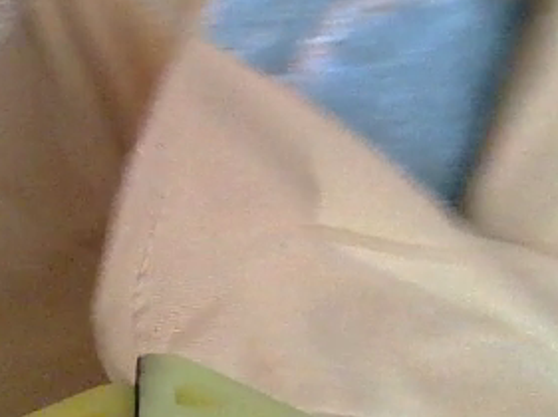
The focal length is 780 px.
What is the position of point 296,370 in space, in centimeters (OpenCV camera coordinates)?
(0.3, 3.5, 17.9)

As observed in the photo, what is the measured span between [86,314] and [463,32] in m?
0.111

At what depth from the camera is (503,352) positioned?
21.7 centimetres

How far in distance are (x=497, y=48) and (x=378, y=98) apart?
41 mm

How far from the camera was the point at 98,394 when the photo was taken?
83 mm

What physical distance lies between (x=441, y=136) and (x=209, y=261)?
0.239ft

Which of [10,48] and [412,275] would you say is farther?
[412,275]

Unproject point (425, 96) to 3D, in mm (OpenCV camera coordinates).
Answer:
(34, -27, 191)

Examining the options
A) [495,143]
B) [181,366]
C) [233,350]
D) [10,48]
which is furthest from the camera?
[495,143]

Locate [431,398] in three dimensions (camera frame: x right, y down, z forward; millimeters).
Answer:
(36, 45, 205)

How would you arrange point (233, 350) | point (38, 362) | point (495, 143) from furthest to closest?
1. point (495, 143)
2. point (233, 350)
3. point (38, 362)

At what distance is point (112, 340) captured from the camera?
14.9 centimetres

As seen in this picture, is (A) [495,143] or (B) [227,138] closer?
(B) [227,138]

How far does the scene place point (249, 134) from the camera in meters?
0.154

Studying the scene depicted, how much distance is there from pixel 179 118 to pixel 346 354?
0.073 m

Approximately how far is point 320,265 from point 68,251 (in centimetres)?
5.9

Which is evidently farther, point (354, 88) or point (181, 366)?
point (354, 88)

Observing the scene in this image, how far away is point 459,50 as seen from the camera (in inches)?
7.63

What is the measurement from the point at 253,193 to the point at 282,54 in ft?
0.095

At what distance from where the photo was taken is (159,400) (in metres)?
0.079

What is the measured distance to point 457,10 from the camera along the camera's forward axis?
0.621 feet

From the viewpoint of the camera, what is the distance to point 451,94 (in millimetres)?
197

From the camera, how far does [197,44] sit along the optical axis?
0.141 m
